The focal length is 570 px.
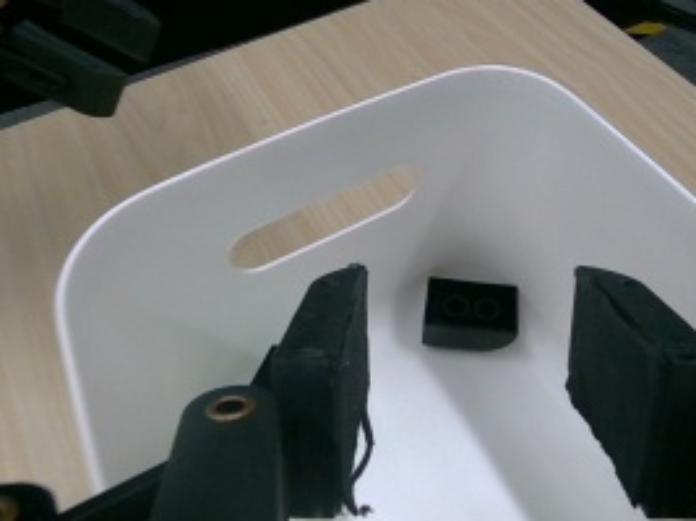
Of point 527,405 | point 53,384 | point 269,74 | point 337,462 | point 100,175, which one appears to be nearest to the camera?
point 337,462

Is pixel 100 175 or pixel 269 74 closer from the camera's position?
pixel 100 175

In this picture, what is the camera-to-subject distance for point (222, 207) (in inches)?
7.97

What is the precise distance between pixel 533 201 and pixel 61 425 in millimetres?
257

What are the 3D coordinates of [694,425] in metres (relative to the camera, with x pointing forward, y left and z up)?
(0.067, -0.044, -0.021)

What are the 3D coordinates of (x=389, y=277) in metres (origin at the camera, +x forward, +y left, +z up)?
(0.288, -0.022, -0.009)

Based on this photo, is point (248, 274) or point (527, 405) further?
point (527, 405)

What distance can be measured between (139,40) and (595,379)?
28.2 centimetres

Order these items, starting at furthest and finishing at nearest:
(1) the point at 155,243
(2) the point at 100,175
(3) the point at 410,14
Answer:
(3) the point at 410,14, (2) the point at 100,175, (1) the point at 155,243

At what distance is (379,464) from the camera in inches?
10.62

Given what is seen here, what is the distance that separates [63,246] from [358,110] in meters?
0.246

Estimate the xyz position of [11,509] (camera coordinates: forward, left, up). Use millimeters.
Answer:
(59, 33, -25)

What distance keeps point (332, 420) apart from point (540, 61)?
0.430 m

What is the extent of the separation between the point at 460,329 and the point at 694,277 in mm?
121

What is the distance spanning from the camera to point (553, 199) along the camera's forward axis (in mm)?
225

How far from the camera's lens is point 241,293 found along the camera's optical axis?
0.241 m

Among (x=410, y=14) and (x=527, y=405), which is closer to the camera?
(x=527, y=405)

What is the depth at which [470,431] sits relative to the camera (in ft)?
0.898

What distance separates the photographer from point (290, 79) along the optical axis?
43.9cm

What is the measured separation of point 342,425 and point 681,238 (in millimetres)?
151

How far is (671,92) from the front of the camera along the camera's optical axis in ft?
1.324

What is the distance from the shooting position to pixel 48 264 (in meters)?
0.361

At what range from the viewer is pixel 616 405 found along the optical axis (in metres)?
0.079
